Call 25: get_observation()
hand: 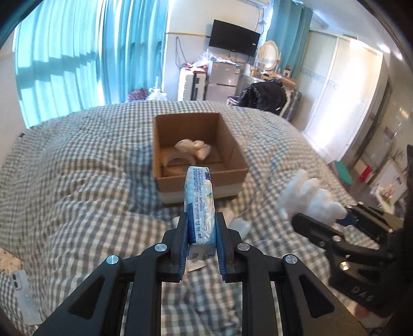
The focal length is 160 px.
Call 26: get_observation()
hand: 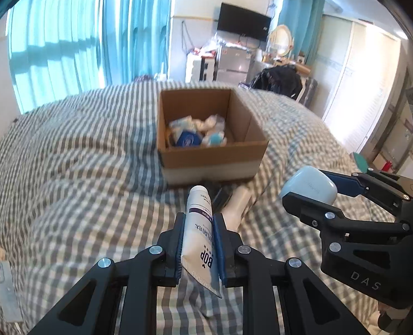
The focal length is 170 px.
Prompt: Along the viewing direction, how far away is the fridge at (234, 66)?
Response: 177.2 centimeters

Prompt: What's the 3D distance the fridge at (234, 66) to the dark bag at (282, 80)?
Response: 80.8 centimeters

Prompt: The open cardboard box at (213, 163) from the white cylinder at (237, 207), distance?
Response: 8.6 centimeters

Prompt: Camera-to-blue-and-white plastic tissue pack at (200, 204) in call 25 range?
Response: 11.9 centimeters

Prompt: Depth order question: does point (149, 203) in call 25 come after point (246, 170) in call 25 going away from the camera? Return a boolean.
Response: True

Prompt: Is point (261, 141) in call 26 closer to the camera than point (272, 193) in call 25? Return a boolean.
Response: True

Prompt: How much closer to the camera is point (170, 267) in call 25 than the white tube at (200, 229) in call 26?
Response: 2.4 centimeters

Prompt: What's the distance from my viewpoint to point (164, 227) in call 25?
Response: 31.3 centimeters

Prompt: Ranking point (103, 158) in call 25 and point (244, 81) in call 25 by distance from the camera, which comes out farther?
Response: Point (244, 81) in call 25

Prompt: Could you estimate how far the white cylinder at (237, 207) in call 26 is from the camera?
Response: 28.5 centimeters

